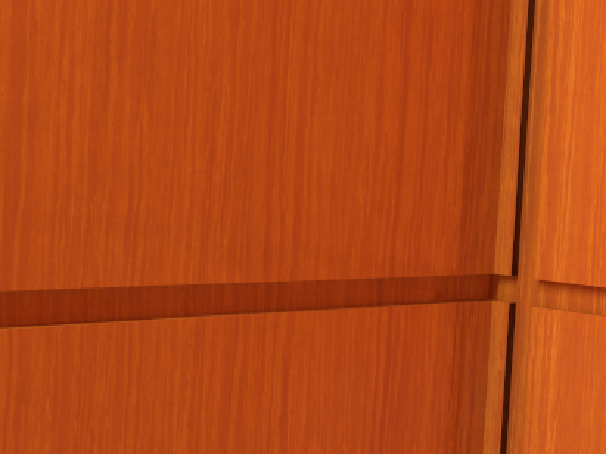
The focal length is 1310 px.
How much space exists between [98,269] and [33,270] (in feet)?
0.33

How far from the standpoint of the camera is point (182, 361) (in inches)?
75.5

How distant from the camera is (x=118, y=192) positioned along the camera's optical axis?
1.82m

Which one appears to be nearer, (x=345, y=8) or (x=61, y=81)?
(x=61, y=81)

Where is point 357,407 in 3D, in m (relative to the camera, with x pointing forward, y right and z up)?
(2.18, 0.09, -0.30)

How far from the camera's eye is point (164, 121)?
1.86 metres

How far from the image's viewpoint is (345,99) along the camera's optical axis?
2.11 metres

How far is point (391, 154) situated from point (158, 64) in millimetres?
499

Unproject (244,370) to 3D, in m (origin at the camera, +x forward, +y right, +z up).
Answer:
(2.00, -0.09, -0.22)

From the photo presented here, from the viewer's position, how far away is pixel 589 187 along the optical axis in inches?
88.6

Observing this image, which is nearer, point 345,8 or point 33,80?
point 33,80

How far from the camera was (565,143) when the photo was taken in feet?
7.51

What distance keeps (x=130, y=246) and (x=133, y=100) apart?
0.67 ft

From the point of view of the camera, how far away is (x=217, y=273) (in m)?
1.95

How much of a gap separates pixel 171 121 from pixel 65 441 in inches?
18.4

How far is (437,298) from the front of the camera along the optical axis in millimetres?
2338

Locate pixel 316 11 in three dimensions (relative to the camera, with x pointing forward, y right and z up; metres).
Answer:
(2.05, 0.02, 0.34)

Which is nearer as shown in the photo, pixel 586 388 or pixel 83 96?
pixel 83 96

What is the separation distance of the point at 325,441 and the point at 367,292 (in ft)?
0.86

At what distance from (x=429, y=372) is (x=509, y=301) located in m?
0.22

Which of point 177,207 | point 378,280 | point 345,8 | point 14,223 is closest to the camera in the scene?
point 14,223

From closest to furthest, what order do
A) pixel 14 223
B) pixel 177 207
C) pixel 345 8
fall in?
pixel 14 223, pixel 177 207, pixel 345 8

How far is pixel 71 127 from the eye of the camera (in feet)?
5.78
